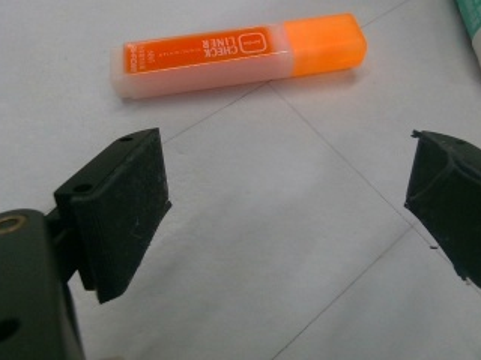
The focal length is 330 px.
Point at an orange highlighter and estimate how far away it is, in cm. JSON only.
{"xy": [298, 48], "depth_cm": 14.6}
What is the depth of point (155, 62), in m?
0.140
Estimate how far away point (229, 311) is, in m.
0.113
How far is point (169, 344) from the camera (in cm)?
10.7
